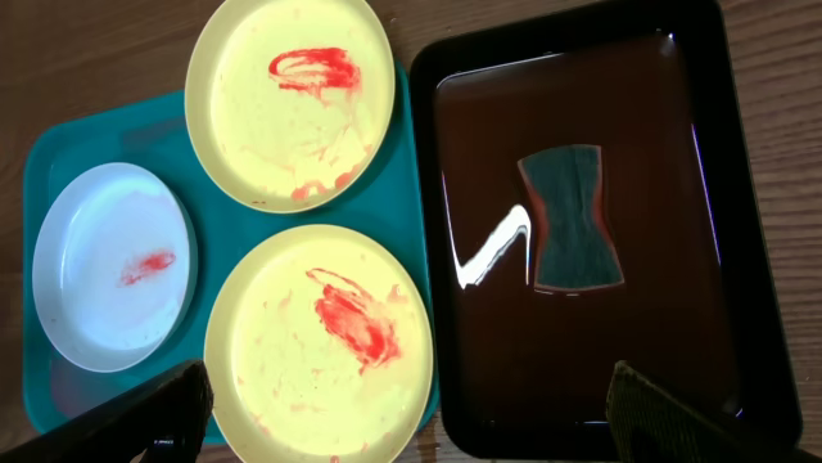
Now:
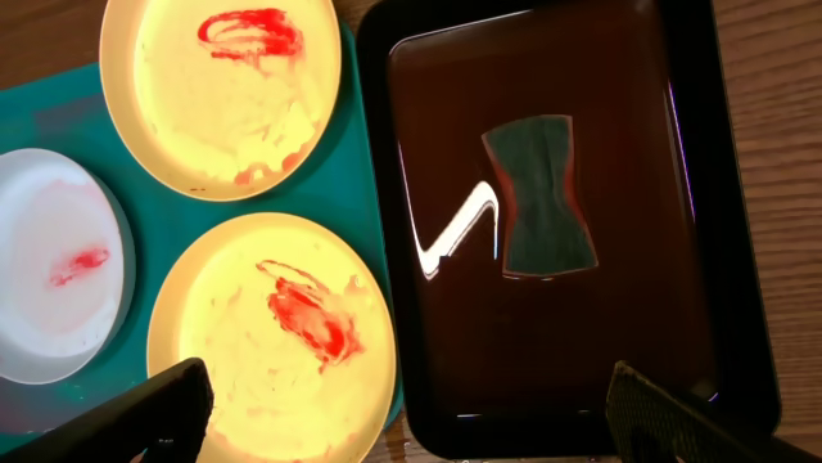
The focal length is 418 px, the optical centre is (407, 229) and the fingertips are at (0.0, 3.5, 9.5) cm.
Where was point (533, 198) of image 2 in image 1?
[564, 219]
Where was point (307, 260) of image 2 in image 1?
[353, 269]
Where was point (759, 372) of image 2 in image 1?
[780, 390]
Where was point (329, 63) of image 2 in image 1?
[382, 95]
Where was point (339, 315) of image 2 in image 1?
[380, 321]
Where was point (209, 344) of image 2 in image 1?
[260, 343]
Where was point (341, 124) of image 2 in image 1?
[390, 148]
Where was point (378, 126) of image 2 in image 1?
[424, 151]
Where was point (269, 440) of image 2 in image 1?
[309, 435]
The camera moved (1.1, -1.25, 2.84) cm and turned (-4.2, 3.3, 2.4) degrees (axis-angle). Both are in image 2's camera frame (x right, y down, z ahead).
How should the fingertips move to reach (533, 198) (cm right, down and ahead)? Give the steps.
In image 1: (564, 219)
Lens distortion: small, but the parallax is too slight for a reliable depth
Depth ≈ 25.9 cm
Right of the camera = (x - centre x) * depth / focal length = (533 - 407) * 25.9 / 418 = 7.8 cm
Down from the camera = (y - centre y) * depth / focal length = (198 - 229) * 25.9 / 418 = -1.9 cm
Offset = (right, down, depth) - fingertips = (7.8, -1.9, 25.9) - (0.0, 3.5, 9.5) = (7.8, -5.4, 16.4) cm
Between the fingers? no
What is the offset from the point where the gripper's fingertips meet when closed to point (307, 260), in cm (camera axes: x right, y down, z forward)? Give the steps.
In image 1: (353, 269)
Lens distortion: small
Without the rotation = (353, 269) rotated by (4.2, -3.3, -2.4) degrees = (330, 241)
Disparity in x = 330 - 307 = 23 px
Pixels from centre = 330 - 407 = -77 px
Depth = (focal length * move right - pixels from centre * move ahead) / disparity = (418 * 1.1 - (-77) * 2.84) / 23 = (459.8 - (-218.68)) / 23 = 678.48 / 23 = 29.5 cm
Right of the camera = (x - centre x) * depth / focal length = (307 - 407) * 29.5 / 418 = -7.1 cm
Down from the camera = (y - centre y) * depth / focal length = (260 - 229) * 29.5 / 418 = 2.2 cm
Offset = (right, down, depth) - fingertips = (-7.1, 2.2, 29.5) - (0.0, 3.5, 9.5) = (-7.1, -1.3, 20.0) cm
Between the fingers? no
